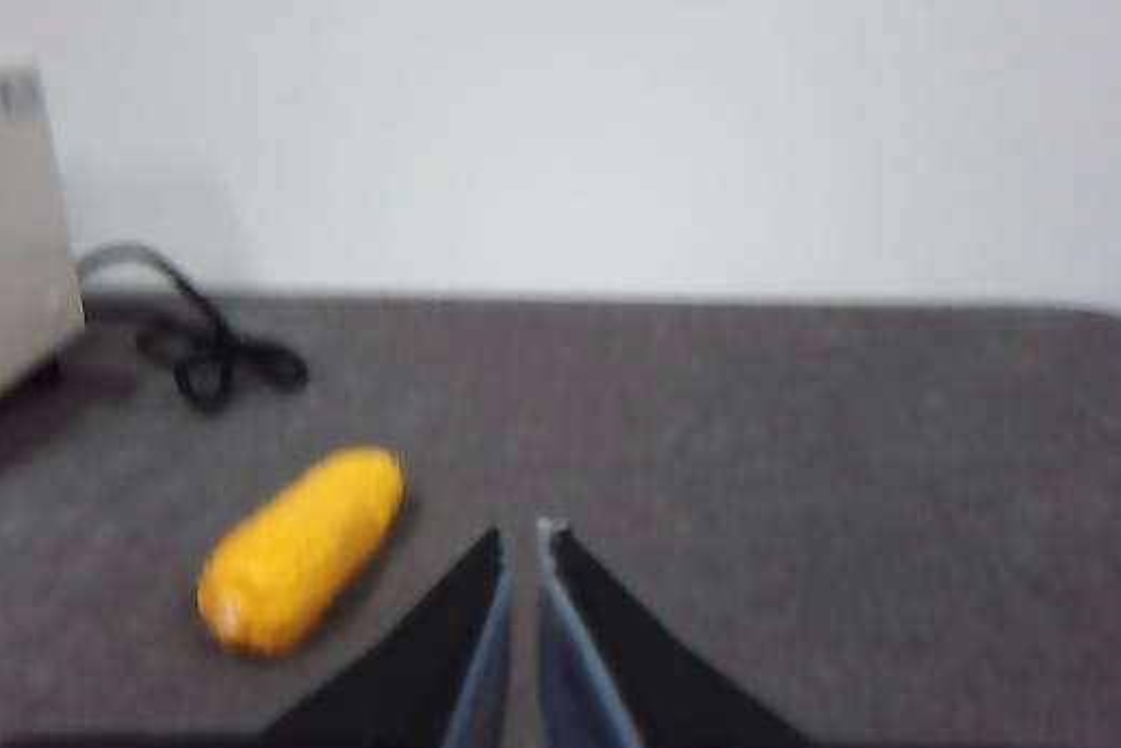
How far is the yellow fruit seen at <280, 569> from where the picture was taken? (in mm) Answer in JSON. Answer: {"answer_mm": 369}
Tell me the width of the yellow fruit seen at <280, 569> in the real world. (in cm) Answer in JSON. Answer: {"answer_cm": 4.6}
